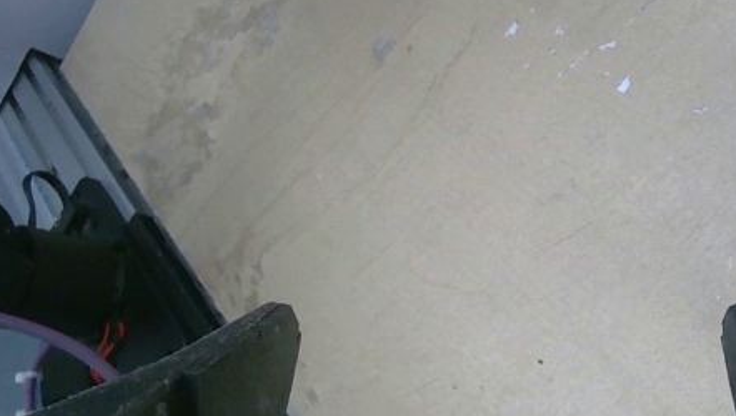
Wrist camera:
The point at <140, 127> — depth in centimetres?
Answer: about 56.3 cm
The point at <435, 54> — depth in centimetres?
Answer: about 37.5 cm
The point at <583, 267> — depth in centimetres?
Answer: about 28.6 cm
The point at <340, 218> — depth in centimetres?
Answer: about 39.4 cm
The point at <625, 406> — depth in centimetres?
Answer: about 25.9 cm
